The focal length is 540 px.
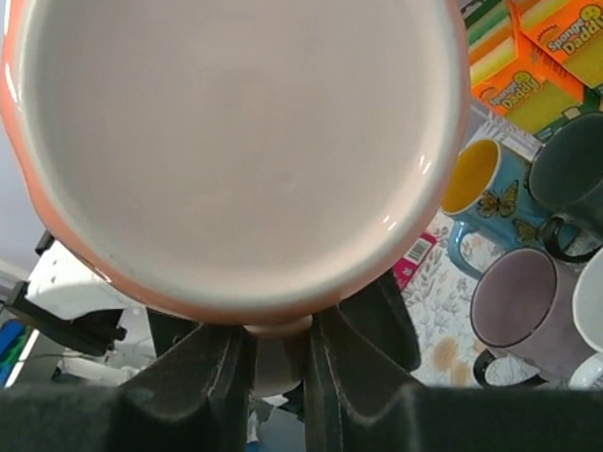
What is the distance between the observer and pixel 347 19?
8.7 centimetres

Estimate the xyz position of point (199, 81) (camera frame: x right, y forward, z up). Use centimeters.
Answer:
(-1.6, 8.4, 2.3)

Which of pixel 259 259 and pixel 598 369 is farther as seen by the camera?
pixel 598 369

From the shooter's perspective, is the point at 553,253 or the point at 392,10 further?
the point at 553,253

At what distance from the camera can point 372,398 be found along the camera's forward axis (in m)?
0.073

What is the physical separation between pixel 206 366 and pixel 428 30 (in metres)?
0.066

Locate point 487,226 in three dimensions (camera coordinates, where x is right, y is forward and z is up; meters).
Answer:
(0.176, 0.511, -0.001)

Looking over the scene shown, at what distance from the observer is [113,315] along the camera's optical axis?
54.7 centimetres

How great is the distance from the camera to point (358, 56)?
8.8 cm

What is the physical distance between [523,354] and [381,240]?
0.377 m

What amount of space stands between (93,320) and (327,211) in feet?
1.638

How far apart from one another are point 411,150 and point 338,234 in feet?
0.063

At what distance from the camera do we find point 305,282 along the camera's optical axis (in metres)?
0.093

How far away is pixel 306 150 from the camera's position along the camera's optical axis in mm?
89

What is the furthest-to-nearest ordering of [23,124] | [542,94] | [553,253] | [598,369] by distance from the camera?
[542,94]
[553,253]
[598,369]
[23,124]

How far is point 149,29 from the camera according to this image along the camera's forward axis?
82 millimetres

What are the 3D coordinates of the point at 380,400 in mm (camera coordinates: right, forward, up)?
(10, 71, -23)

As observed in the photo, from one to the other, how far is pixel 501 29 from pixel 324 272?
524 millimetres

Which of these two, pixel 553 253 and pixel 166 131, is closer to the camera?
pixel 166 131

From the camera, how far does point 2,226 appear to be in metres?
0.828

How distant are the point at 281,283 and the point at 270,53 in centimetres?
3.8

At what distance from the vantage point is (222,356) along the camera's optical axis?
9.1 centimetres

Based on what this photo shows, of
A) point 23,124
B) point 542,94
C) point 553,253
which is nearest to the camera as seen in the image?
point 23,124
